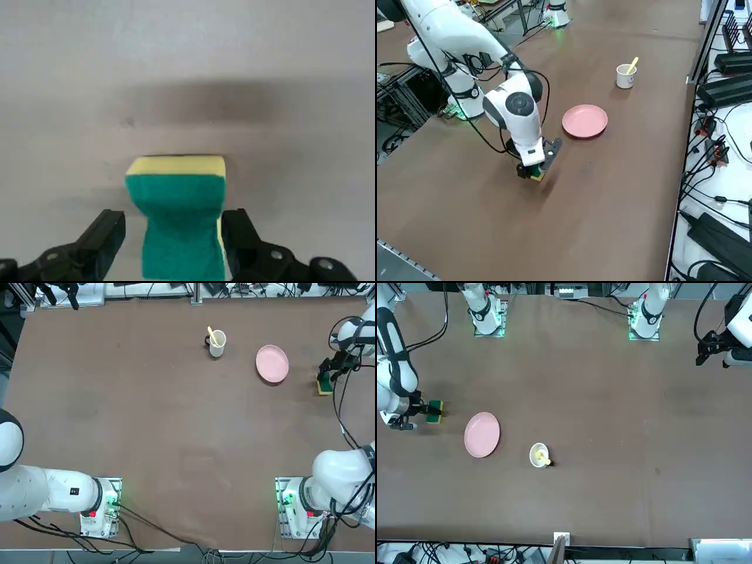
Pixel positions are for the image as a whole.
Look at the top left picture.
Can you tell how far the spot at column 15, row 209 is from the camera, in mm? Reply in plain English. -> 210 millimetres from the camera.
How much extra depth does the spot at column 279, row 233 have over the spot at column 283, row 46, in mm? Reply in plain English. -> About 45 millimetres.
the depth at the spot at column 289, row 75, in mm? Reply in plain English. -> Close to 151 millimetres.
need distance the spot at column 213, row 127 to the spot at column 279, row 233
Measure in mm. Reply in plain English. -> Somewhere around 109 millimetres.
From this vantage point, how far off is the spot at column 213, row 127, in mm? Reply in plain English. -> About 168 millimetres from the camera.
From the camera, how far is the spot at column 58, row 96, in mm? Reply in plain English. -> Approximately 171 millimetres.
